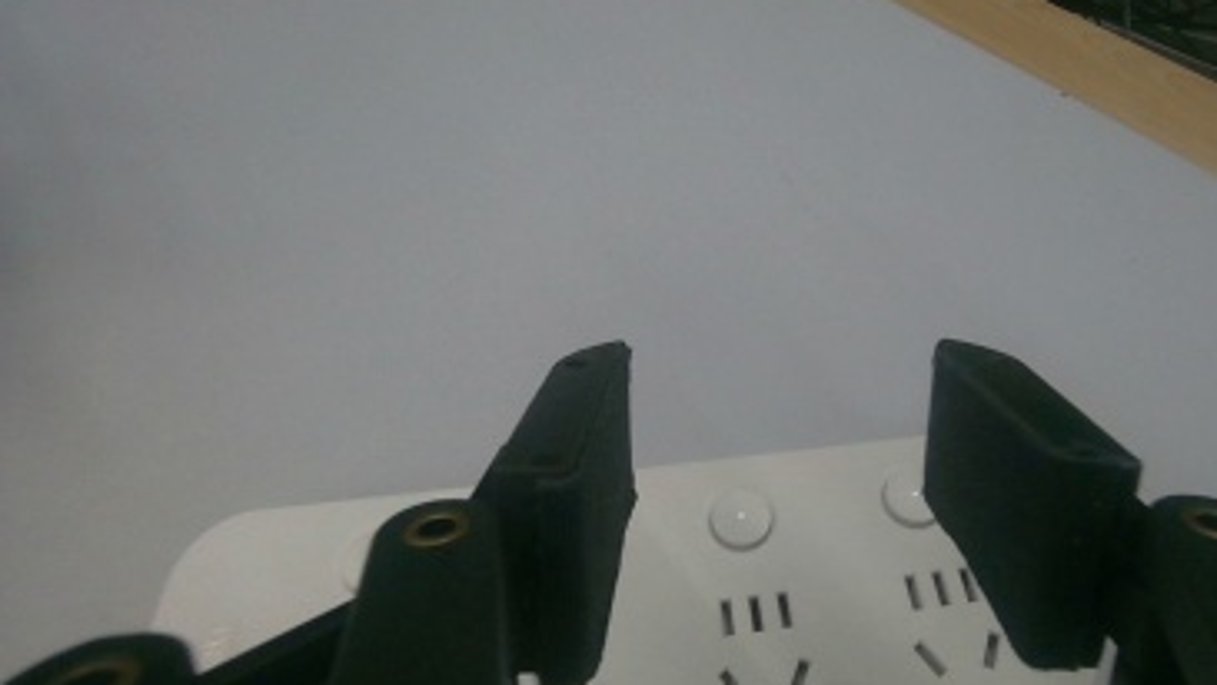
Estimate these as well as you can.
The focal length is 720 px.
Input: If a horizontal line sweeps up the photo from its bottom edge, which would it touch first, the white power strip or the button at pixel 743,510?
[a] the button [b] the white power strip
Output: [b]
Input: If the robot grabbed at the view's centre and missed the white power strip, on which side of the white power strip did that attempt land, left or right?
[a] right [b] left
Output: [b]
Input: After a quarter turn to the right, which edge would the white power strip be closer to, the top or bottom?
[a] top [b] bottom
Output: [b]
